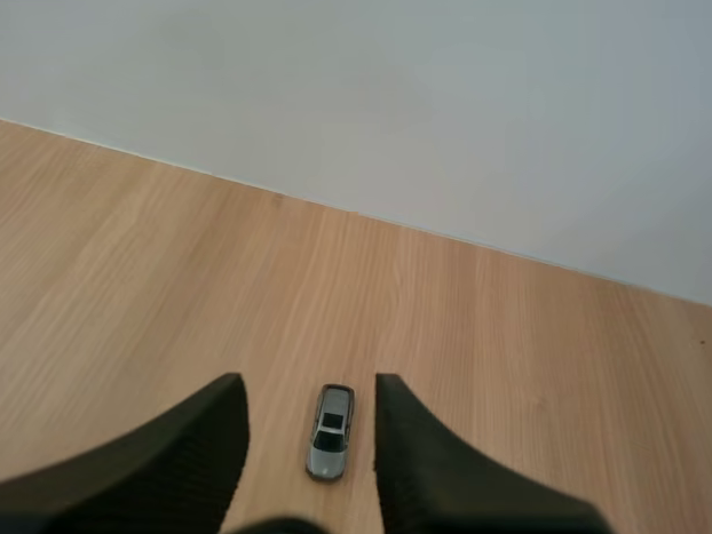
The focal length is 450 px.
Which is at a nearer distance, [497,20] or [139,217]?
[497,20]

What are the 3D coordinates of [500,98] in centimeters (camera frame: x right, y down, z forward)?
(11.5, -13.3, 34.9)

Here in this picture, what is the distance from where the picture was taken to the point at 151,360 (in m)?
0.33

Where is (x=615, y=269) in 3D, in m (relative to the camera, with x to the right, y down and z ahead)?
(0.270, 0.002, 0.456)

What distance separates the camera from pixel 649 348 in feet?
1.37

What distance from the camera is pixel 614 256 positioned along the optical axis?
445 mm

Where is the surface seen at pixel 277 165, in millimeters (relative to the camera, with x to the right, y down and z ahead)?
(-77, -101, 440)

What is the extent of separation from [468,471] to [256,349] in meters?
0.30

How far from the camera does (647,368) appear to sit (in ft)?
1.32

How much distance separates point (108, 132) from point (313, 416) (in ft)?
1.16

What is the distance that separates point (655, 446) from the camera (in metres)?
0.35

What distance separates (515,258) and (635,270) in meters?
0.12

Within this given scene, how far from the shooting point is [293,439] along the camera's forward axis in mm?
309

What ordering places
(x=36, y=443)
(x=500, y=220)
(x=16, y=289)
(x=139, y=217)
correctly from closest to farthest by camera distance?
(x=36, y=443)
(x=16, y=289)
(x=139, y=217)
(x=500, y=220)

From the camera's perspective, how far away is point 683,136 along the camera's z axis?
34.5cm

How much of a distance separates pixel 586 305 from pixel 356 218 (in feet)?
0.81

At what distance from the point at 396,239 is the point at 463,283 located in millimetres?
78

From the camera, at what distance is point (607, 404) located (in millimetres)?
370

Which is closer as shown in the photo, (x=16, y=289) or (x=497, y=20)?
(x=497, y=20)

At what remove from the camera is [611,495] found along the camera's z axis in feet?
1.06

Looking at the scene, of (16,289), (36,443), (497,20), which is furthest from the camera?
(16,289)

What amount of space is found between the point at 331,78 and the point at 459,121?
0.11 meters

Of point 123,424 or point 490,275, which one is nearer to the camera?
point 123,424
